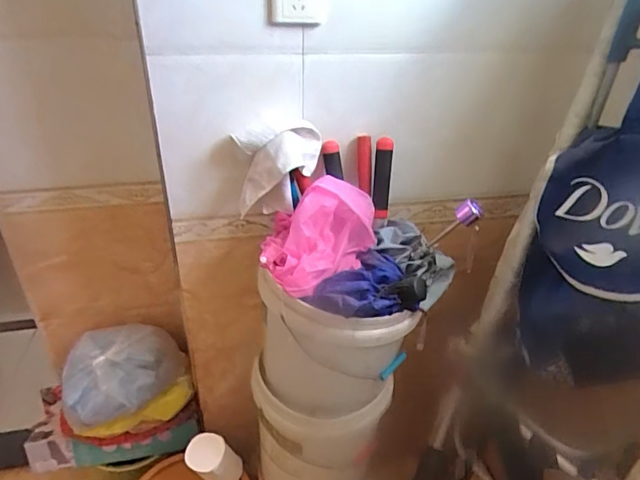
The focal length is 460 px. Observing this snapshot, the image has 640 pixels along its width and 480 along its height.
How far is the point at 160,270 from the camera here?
1.139m

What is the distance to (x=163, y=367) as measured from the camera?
42.66 inches

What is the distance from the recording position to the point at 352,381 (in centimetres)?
79.9

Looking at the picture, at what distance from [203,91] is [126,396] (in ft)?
2.261

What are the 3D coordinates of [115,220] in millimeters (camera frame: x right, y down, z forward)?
(-477, -45, 1078)

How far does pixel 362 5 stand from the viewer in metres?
0.654

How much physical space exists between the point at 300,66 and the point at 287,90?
0.046 metres

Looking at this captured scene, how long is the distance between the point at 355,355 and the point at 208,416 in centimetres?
60.3

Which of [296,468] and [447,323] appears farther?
[447,323]

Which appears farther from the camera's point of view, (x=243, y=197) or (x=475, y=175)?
(x=475, y=175)

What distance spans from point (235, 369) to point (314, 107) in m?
0.632

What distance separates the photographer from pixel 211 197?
86.6cm

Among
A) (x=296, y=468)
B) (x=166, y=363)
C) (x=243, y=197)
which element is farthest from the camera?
(x=166, y=363)

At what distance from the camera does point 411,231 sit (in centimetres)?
79.8

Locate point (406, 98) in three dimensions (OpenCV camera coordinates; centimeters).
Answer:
(16.2, -26.7, 86.9)

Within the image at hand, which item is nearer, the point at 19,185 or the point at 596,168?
the point at 596,168

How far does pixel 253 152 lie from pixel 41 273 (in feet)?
2.366

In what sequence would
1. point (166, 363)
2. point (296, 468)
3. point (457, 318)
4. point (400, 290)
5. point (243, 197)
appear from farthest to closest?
point (457, 318) → point (166, 363) → point (296, 468) → point (243, 197) → point (400, 290)

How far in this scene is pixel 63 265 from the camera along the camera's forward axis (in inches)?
45.05

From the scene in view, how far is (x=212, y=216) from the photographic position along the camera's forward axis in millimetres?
883

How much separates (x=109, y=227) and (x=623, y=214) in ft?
3.378

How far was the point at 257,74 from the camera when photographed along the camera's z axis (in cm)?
74.2

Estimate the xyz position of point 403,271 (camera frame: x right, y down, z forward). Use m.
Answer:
(0.134, 0.050, 0.739)
